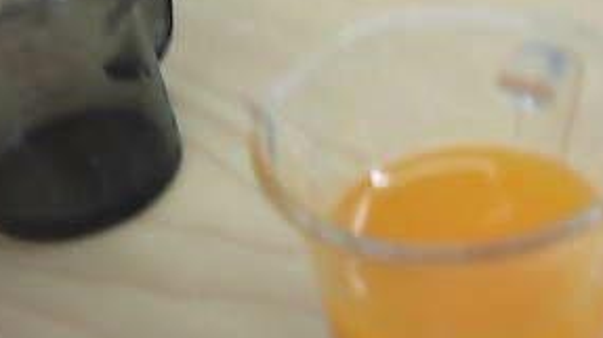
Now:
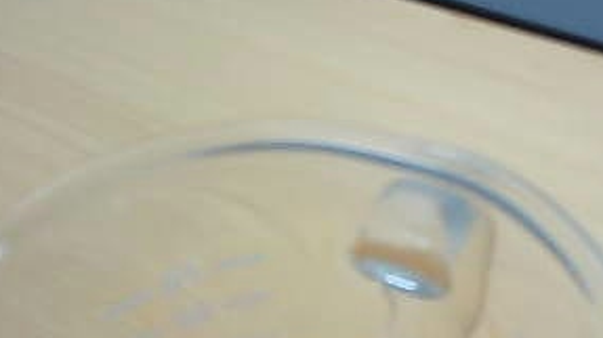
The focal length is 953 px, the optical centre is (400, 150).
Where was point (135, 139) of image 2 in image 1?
out of view
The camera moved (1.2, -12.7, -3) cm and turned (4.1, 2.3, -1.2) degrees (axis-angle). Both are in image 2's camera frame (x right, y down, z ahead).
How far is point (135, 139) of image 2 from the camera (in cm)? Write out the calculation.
Same point in image 1: out of view, so can't triangulate
Depth by eye ≈ 47.6 cm
